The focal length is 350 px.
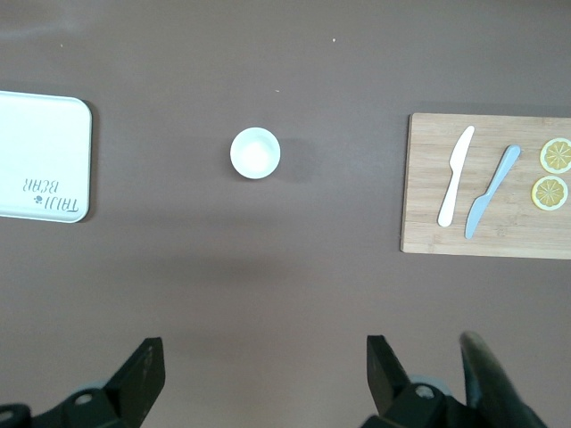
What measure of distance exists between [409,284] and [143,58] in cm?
61.5

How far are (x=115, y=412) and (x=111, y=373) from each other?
66.2cm

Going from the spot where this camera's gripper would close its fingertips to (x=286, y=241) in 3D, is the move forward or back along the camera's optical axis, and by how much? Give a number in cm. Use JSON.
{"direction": "forward", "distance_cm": 45.4}

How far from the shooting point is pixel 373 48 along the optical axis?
581 millimetres

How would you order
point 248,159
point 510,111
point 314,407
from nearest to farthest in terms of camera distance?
1. point 248,159
2. point 510,111
3. point 314,407

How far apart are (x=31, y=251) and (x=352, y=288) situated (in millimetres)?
596

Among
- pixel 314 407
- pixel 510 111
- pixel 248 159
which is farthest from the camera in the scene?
pixel 314 407

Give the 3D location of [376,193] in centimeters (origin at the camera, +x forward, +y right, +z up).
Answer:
(60.5, 15.7, 3.9)

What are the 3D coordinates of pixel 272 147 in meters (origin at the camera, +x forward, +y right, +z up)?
(0.537, -0.023, 0.105)

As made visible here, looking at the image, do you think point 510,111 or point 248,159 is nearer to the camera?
point 248,159

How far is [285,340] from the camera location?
63.6 cm

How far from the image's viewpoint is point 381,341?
139 mm

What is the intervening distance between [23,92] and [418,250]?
2.457 ft

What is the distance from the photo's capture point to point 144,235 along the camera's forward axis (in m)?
0.625

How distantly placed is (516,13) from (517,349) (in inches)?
23.06

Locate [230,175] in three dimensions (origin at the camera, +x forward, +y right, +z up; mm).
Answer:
(610, -100, 71)

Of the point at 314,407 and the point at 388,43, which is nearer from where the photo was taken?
the point at 388,43

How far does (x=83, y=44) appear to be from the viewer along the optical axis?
0.594 m

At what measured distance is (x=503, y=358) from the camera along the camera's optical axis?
628 millimetres

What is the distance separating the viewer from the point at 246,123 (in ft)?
1.969

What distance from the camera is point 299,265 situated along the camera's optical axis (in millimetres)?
622

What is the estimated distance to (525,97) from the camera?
0.581 m

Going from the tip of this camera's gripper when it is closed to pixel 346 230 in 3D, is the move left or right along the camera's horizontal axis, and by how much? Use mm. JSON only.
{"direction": "right", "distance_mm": 115}

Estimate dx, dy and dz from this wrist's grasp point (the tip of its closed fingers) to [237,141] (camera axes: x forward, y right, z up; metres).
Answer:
(0.371, -0.066, 0.175)

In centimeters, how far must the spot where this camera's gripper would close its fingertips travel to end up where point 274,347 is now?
50.9

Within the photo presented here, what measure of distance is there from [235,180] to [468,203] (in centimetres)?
40.6
